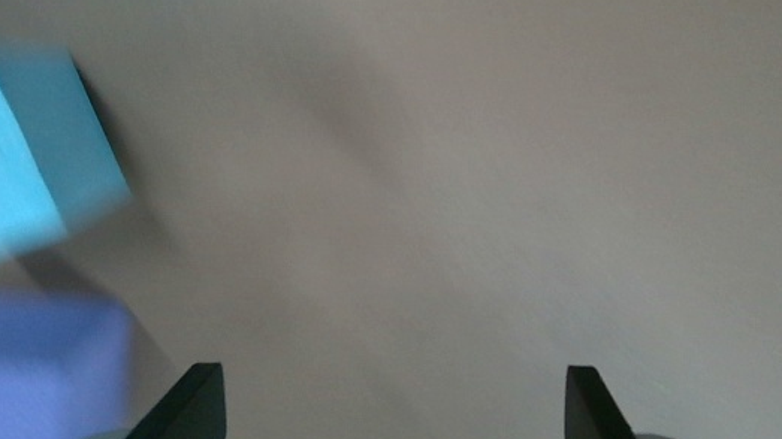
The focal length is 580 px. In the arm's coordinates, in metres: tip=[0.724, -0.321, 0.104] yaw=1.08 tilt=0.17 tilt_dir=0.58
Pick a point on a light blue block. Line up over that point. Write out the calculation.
Light blue block: pixel (32, 164)
Going straight down, the gripper lands at: (373, 273)
Gap right in the picture: about -0.110 m
Gap up in the picture: about 0.065 m
Picture right, in the arm's axes = (cos(yaw), sin(yaw)) = (cos(1.08), sin(1.08)) = (0.471, 0.882)
Picture up, in the arm's axes = (-sin(yaw), cos(yaw)) = (-0.882, 0.471)
Move = gap right * picture right + gap up * picture up = -0.110 * (0.471, 0.882) + 0.065 * (-0.882, 0.471) = (-0.109, -0.066) m
New position = tip + move = (0.724, -0.321) + (-0.109, -0.066) = (0.615, -0.387) m
Distance to move = sqrt((-0.109)^2 + (-0.066)^2) = 0.127 m
Already lined up (within 0.02 m)? 0.127 >= 0.02, so no
